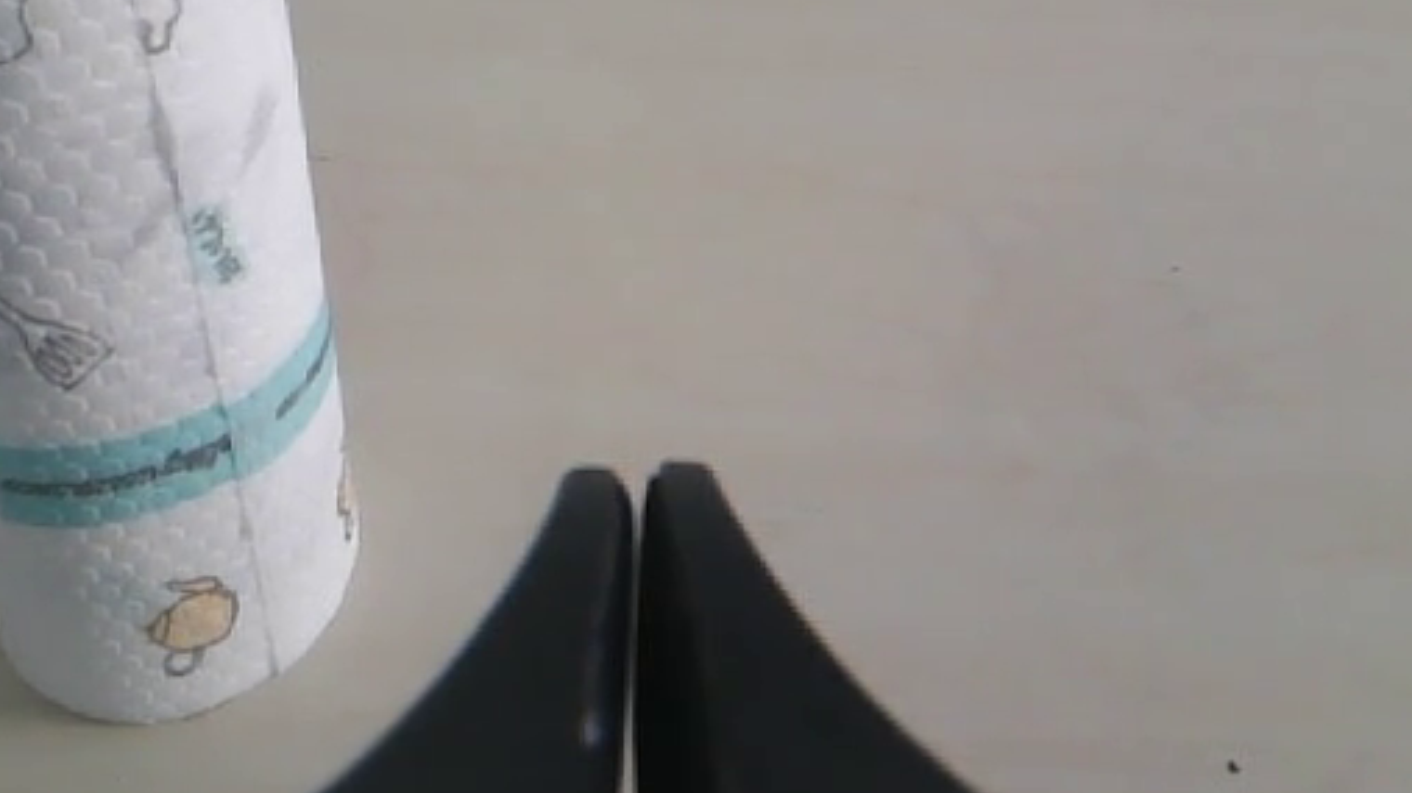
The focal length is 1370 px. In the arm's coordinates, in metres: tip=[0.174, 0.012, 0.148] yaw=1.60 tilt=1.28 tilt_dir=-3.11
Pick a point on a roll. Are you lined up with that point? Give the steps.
Roll: at (68, 121)
Going straight down, the gripper lands: below the picture
Offset right in the picture ~ -0.091 m
Offset up in the picture ~ 0.105 m
Picture right, in the arm's axes = (cos(yaw), sin(yaw)) = (cos(1.60), sin(1.60)) = (-0.029, 1.000)
Picture up, in the arm's axes = (-sin(yaw), cos(yaw)) = (-1.000, -0.029)
Move = offset right * picture right + offset up * picture up = -0.091 * (-0.029, 1.000) + 0.105 * (-1.000, -0.029) = (-0.102, -0.094) m
Goal = tip + move = (0.174, 0.012) + (-0.102, -0.094) = (0.072, -0.082) m
Length of the move = sqrt((-0.102)**2 + (-0.094)**2) = 0.139 m
Lined up (within 0.02 m)? 0.139 >= 0.02, so no
